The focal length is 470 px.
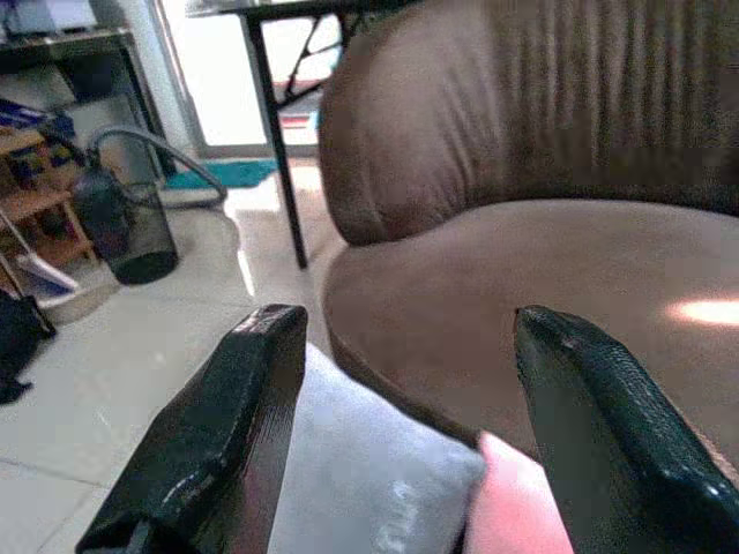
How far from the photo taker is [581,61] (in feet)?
2.367

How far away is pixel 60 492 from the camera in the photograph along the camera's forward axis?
0.848m

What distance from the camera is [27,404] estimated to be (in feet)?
3.474

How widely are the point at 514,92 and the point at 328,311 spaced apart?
1.500ft

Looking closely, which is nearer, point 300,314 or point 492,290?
point 300,314

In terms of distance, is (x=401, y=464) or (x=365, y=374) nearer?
(x=401, y=464)

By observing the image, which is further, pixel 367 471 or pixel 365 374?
pixel 365 374

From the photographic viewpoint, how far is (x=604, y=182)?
2.509ft

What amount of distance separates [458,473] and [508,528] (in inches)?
2.22

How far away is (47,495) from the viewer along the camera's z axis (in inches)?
33.33

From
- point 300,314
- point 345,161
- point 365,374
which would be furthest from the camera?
point 345,161

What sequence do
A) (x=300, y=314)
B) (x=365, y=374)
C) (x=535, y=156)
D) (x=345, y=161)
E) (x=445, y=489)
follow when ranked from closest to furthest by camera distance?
(x=300, y=314)
(x=445, y=489)
(x=365, y=374)
(x=345, y=161)
(x=535, y=156)

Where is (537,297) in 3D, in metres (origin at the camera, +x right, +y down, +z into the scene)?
(0.176, 0.022, 0.509)

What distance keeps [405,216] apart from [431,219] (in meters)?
0.056

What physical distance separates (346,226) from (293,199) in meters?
0.654

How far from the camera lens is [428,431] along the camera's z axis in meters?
0.456

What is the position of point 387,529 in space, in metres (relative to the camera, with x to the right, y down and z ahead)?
(0.012, 0.228, 0.424)

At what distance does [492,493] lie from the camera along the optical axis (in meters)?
0.400

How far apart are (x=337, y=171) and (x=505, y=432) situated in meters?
0.408

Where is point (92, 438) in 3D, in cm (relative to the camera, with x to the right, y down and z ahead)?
(-57.1, 32.6, 94.9)

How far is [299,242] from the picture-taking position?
1.416 meters

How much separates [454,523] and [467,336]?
0.578 feet

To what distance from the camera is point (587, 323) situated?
0.287ft
